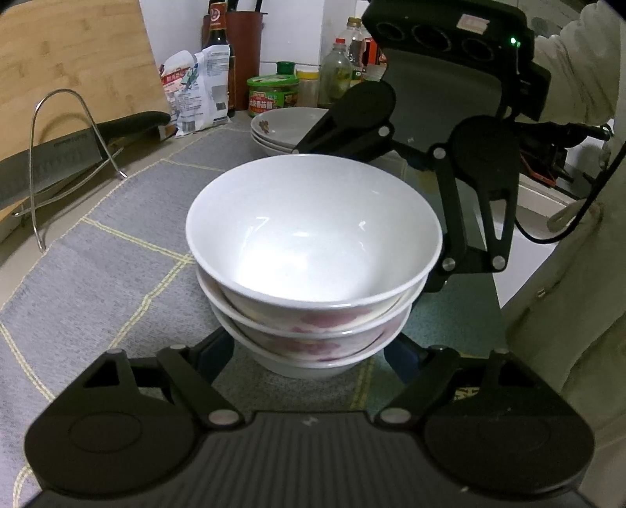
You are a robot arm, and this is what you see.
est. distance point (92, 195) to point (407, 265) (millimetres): 372
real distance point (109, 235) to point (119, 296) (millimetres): 87
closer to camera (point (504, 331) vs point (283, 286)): point (283, 286)
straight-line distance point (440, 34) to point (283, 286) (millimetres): 157
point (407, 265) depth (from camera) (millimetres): 129
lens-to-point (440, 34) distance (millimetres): 100
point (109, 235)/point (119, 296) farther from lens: point (109, 235)
